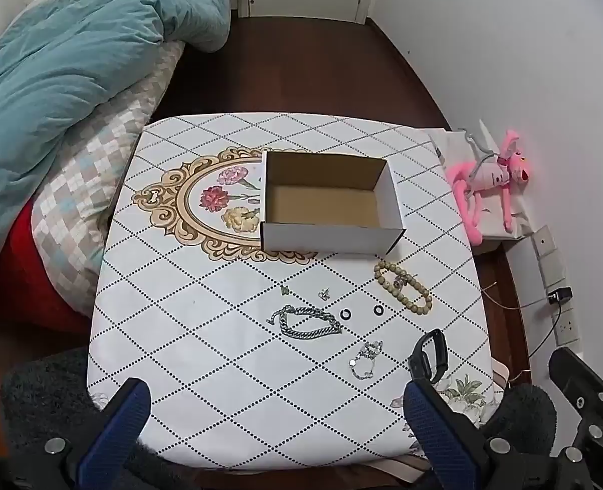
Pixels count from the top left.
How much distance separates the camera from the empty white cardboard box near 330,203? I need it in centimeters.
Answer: 45.6
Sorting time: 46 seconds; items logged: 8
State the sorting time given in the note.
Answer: 46 seconds
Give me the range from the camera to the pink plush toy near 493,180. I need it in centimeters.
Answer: 81.6
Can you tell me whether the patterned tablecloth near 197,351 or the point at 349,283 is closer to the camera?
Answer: patterned tablecloth near 197,351
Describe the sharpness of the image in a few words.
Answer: Slightly soft, but objects are recognisable
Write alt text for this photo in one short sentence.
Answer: An open box and several pieces of jewellery sit on a table with a patterned cloth beside a bed.
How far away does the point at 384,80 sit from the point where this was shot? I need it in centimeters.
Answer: 147.6
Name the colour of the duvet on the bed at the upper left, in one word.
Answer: Teal
